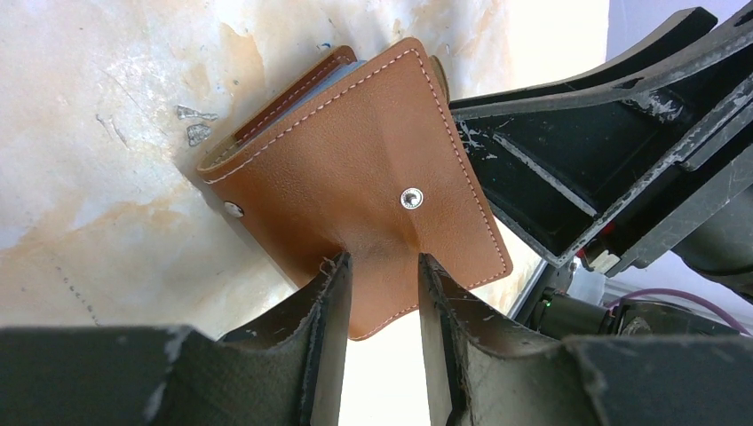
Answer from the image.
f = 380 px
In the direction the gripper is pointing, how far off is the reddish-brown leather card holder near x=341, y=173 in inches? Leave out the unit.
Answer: 0.4
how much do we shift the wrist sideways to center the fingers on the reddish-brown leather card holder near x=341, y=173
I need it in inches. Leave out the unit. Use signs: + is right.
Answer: -0.5
